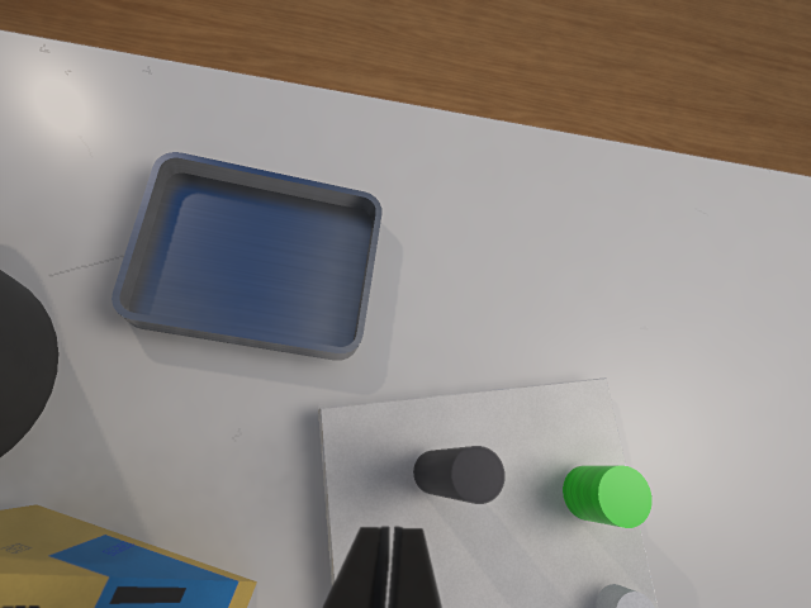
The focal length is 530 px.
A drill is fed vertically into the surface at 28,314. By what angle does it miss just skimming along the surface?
approx. 0 deg
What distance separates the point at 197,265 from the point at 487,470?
approx. 12.4 centimeters
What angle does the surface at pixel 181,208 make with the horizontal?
approx. 0 deg
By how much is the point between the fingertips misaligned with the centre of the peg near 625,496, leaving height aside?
approx. 8.3 centimeters
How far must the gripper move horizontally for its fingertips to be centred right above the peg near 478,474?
approx. 3.0 centimeters
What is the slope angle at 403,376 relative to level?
approx. 0 deg
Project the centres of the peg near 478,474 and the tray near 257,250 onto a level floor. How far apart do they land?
approx. 9.8 centimeters
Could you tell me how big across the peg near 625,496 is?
approx. 1.9 centimeters
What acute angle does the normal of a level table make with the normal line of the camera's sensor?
approx. 20 deg
